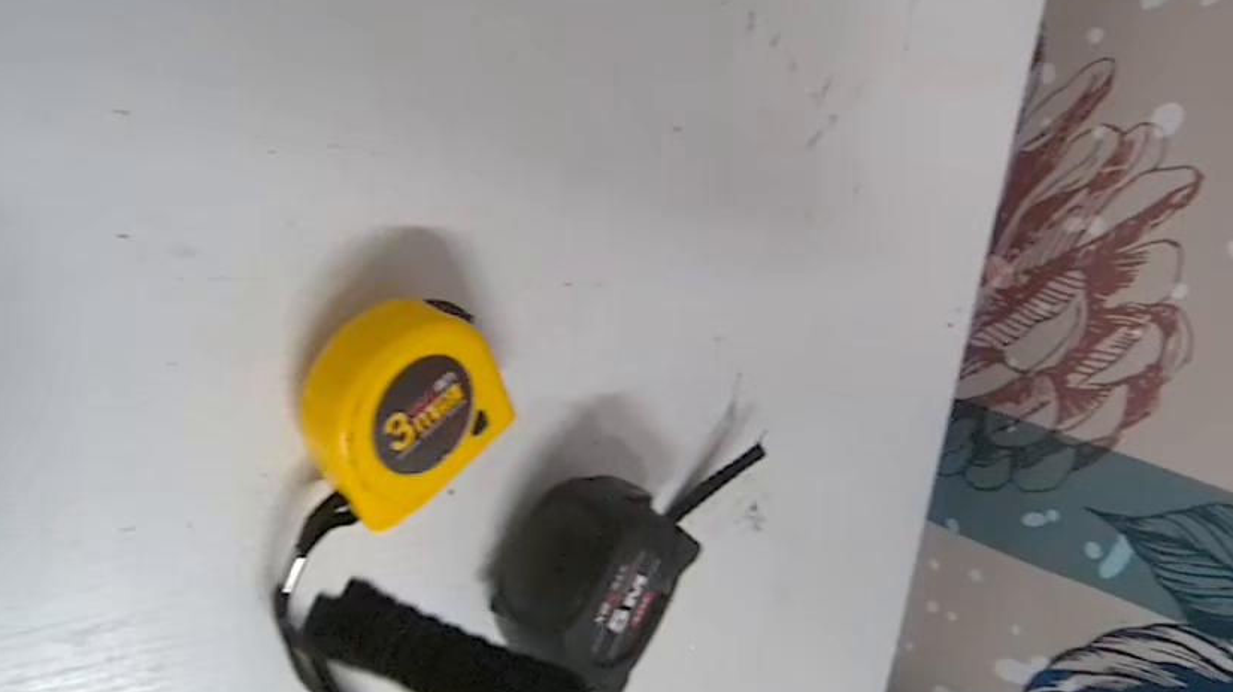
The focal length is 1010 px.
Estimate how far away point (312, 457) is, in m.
0.288
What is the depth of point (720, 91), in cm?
39.0
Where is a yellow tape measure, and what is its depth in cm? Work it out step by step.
Pixel: (405, 404)
Edge pixels: (319, 464), (483, 340)
Span in the image = sqrt((483 - 319)^2 + (464 - 340)^2) = 206 px
Actual span: about 5.6 cm
Distance from the camera = focal length * actual span / span in the image = 1010 * 5.6 / 206 = 27.5 cm
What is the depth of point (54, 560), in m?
0.252
